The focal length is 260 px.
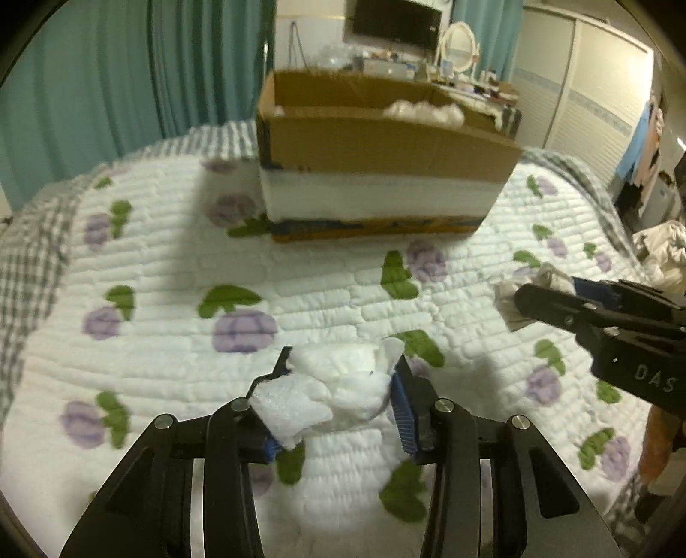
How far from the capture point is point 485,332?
0.191 m

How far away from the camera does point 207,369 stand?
0.163 meters

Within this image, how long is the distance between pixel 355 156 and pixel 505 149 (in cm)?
13.1

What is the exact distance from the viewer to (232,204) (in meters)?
0.230

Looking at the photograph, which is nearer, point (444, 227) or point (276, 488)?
point (276, 488)

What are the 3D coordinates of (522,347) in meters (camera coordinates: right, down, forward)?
(0.153, 0.050, 0.181)

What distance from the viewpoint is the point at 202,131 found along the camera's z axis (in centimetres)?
36.5

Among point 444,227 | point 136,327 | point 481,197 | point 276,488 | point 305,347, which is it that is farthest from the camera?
point 444,227

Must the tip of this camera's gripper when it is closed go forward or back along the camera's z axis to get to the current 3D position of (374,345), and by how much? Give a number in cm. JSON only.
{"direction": "back", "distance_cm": 2.8}

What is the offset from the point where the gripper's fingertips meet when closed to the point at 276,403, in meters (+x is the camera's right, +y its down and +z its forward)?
(-0.021, 0.003, -0.052)

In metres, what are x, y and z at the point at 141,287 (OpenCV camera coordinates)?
(-0.179, -0.001, 0.188)

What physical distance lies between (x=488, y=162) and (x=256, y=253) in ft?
0.687

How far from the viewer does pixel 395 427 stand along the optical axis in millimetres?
153

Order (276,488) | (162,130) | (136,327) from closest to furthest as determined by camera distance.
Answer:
(276,488) → (136,327) → (162,130)

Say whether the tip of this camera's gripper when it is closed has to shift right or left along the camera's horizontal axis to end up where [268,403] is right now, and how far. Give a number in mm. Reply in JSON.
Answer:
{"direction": "left", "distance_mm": 23}

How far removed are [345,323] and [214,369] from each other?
0.336 feet

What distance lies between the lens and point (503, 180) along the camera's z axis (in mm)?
195

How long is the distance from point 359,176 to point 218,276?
0.448ft

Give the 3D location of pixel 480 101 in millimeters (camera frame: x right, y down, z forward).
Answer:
(1124, -1504, 1507)

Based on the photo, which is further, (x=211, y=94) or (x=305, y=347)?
(x=211, y=94)

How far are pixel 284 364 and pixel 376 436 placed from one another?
94 millimetres

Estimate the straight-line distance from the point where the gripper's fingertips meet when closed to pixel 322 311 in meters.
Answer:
0.073

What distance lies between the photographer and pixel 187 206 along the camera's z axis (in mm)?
215

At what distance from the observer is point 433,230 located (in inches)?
9.41

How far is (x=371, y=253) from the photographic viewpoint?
0.224 meters

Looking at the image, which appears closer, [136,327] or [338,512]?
[338,512]

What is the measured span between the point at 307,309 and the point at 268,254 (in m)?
0.058
